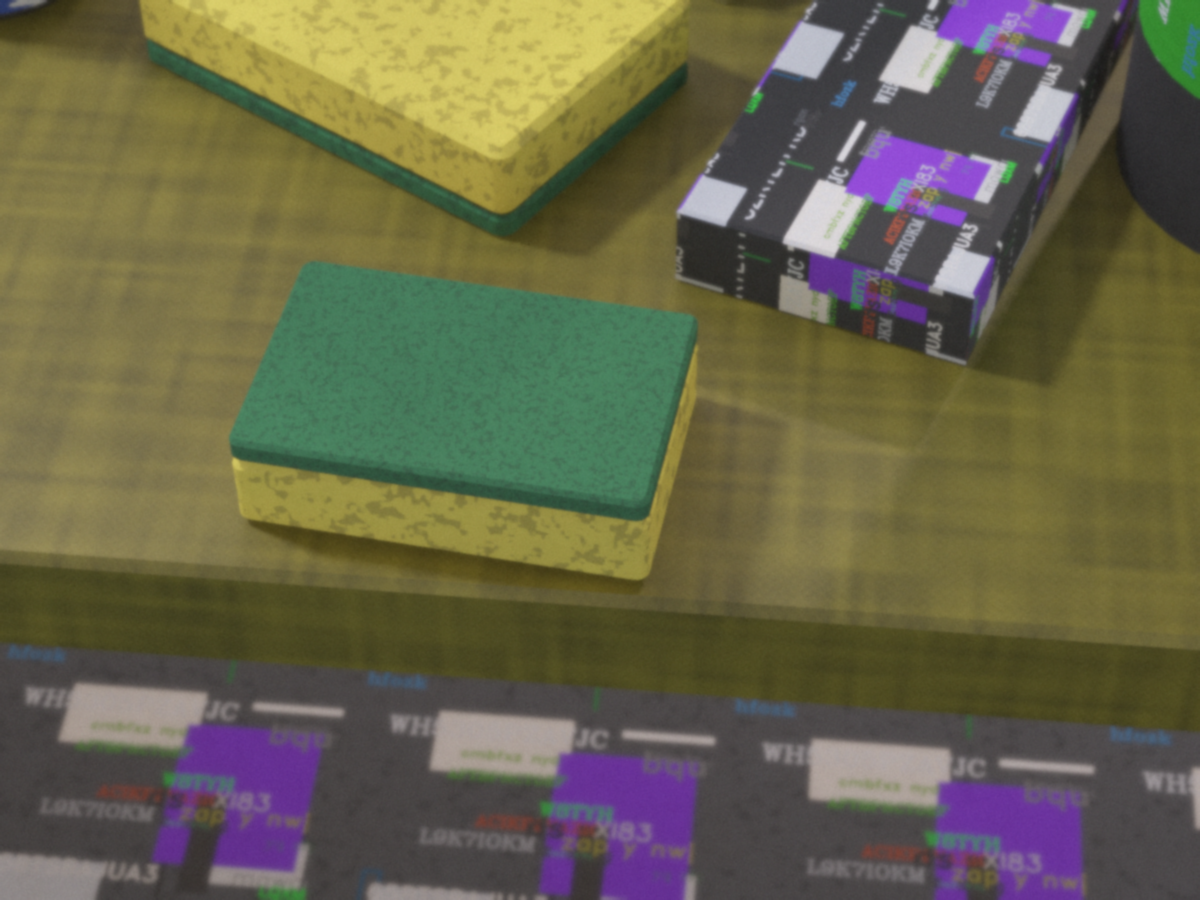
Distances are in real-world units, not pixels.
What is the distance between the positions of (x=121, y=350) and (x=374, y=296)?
0.063 m

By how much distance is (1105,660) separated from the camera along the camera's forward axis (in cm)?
52.2

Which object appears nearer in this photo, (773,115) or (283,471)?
(283,471)

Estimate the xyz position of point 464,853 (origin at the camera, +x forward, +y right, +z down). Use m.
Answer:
(1.348, -0.069, 0.207)

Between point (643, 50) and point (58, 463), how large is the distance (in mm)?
167

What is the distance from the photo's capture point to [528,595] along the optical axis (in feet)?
1.727

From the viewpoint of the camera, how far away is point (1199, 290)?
1.919ft

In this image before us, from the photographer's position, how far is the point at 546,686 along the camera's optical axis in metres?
1.422

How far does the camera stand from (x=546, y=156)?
1.951 ft

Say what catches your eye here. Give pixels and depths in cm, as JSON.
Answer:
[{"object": "sponge", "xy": [468, 419], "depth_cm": 52.5}]

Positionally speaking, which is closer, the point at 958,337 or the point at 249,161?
the point at 958,337

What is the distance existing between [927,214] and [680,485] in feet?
0.275

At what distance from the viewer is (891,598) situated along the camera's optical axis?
1.719 ft

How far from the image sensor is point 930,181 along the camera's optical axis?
57.9 cm

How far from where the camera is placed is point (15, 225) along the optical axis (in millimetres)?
603

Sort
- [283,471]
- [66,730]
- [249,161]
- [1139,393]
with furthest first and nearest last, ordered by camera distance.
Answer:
[66,730], [249,161], [1139,393], [283,471]

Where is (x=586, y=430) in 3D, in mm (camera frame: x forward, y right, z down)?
(523, -3, -4)

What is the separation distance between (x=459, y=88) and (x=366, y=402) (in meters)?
0.099
